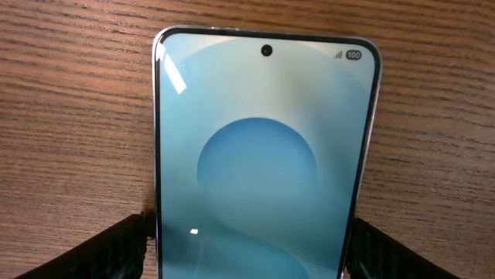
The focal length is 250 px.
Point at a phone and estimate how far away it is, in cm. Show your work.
Pixel: (265, 95)
Endpoints: (155, 152), (366, 152)
Size in pixels = 366 - 155 = 211 px
Real size ~ 7.3 cm
Distance = focal length * real size / size in pixels = 250 * 7.3 / 211 = 8.6 cm
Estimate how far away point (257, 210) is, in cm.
8.9
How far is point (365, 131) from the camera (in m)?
0.084
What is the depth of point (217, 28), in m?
0.081
